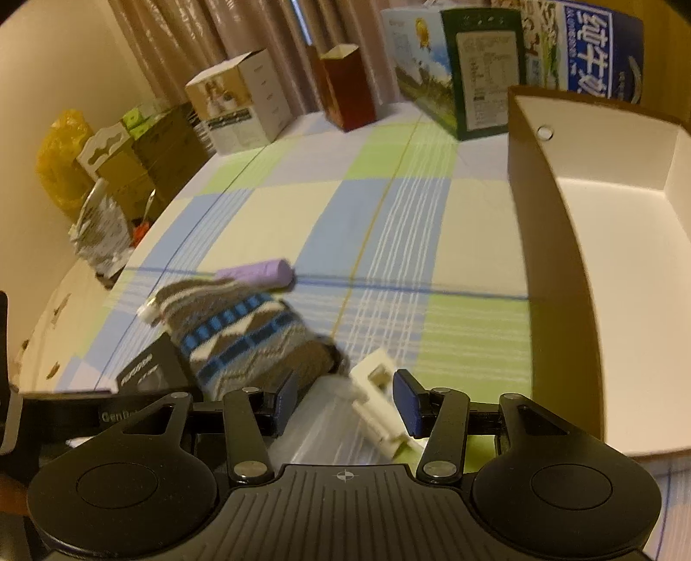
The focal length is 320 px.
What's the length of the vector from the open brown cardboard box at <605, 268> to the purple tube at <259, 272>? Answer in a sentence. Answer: Between the open brown cardboard box at <605, 268> and the purple tube at <259, 272>, the distance is 34.3 cm.
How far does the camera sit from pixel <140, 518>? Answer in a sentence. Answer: Pixel <140, 518> has a depth from the camera of 3.7 cm.
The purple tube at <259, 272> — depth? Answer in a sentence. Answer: Looking through the camera, the purple tube at <259, 272> is about 32.0 cm away.
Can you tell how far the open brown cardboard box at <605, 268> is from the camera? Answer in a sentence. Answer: Relative to the camera, the open brown cardboard box at <605, 268> sits at a depth of 23.1 cm.
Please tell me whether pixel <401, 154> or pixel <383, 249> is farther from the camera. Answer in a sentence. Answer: Out of pixel <401, 154> and pixel <383, 249>, the one further from the camera is pixel <401, 154>.
